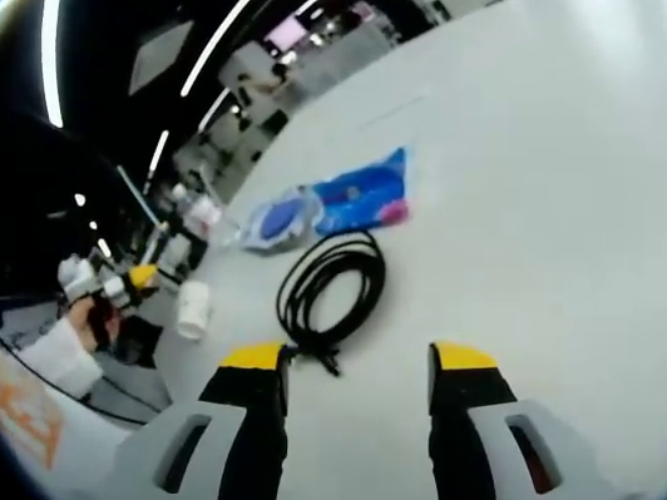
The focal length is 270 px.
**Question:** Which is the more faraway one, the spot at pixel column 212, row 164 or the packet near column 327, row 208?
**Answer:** the spot at pixel column 212, row 164

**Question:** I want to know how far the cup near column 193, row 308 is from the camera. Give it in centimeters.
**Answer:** 38.9 cm

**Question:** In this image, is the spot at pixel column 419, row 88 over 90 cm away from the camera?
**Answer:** no

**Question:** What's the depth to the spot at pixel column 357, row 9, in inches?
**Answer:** 83.0 in

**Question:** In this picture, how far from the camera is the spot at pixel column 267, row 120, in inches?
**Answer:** 131.8 in

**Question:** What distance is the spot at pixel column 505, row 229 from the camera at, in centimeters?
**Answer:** 15.6 cm

